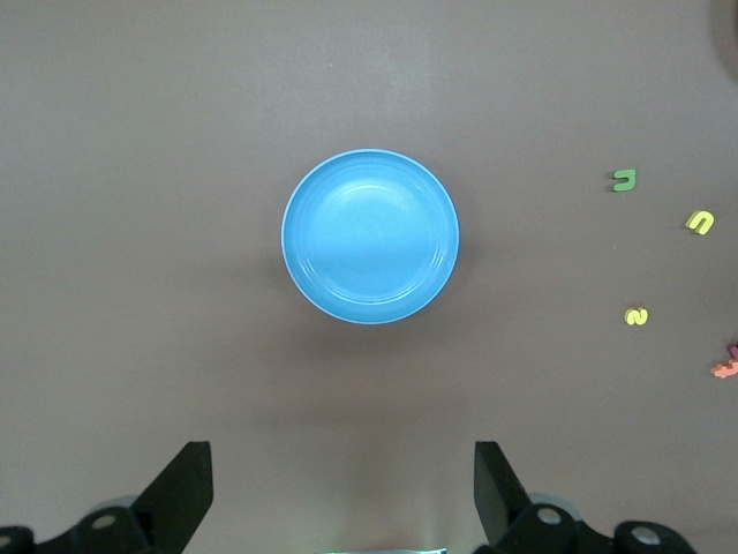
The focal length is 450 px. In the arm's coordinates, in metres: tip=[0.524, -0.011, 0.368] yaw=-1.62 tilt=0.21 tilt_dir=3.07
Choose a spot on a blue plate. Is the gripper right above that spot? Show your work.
Blue plate: at (370, 224)
Where the gripper would land: (364, 243)
Error right in the picture ≈ 0.008 m
Error up in the picture ≈ 0.021 m
Picture right, in the arm's axes = (cos(yaw), sin(yaw)) = (cos(-1.62), sin(-1.62)) = (-0.049, -0.999)
Picture up, in the arm's axes = (-sin(yaw), cos(yaw)) = (0.999, -0.049)
Move = error right × picture right + error up × picture up = 0.008 × (-0.049, -0.999) + 0.021 × (0.999, -0.049) = (0.021, -0.009) m
New position = tip + move = (0.524, -0.011) + (0.021, -0.009) = (0.545, -0.020) m
Distance to move = √(0.021² + (-0.009)²) = 0.023 m
Lined up (within 0.02 m)? 0.023 ≥ 0.02, so no
